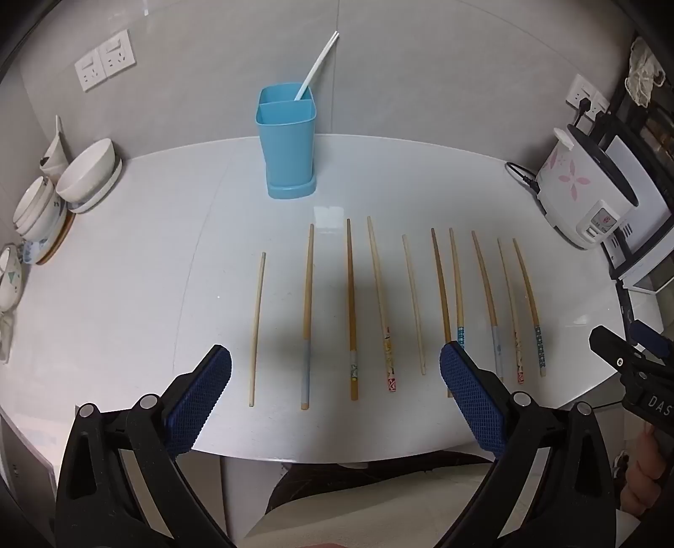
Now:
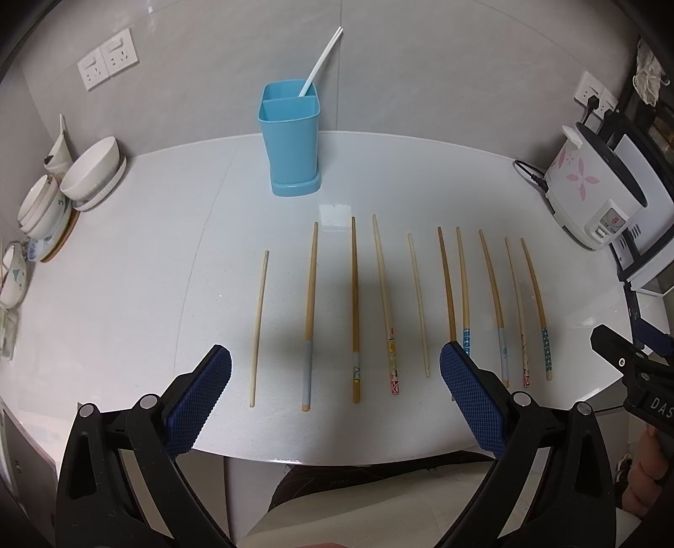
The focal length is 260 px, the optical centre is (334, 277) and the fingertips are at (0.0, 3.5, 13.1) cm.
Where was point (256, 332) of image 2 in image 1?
[255, 332]
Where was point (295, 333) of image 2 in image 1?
[293, 333]
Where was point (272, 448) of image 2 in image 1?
[272, 447]
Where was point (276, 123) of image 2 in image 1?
[273, 126]
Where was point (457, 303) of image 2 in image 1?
[451, 302]
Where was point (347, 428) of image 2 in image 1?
[344, 424]
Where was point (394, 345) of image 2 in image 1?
[390, 343]
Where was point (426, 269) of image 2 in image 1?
[420, 269]
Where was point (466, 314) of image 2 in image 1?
[460, 313]
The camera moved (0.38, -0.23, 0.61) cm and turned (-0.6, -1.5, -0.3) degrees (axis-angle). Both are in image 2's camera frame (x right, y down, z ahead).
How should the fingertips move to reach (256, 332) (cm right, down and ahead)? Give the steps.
Same point in image 1: (255, 332)
Lens distortion: small
With the camera's turn undone = (255, 332) rotated by (0.6, 1.5, 0.3) degrees = (262, 328)
Disparity in x = 262 − 256 = 6 px, too small to triangulate
Depth ≈ 28.3 cm
Right of the camera ≈ -8.8 cm
Down from the camera ≈ 6.3 cm
Offset = (right, down, depth) − fingertips = (-8.8, 6.3, 28.3) − (0.0, 3.5, 13.1) = (-8.8, 2.8, 15.2) cm
Between the fingers? no
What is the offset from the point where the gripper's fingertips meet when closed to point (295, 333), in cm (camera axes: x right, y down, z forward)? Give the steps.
Same point in image 1: (293, 333)
Lens distortion: small
With the camera's turn undone = (293, 333) rotated by (0.6, 1.5, 0.3) degrees = (300, 330)
Disparity in x = 300 − 295 = 5 px, too small to triangulate
Depth ≈ 28.5 cm
Right of the camera ≈ -4.3 cm
Down from the camera ≈ 6.3 cm
Offset = (right, down, depth) − fingertips = (-4.3, 6.3, 28.5) − (0.0, 3.5, 13.1) = (-4.3, 2.8, 15.4) cm
Between the fingers? no
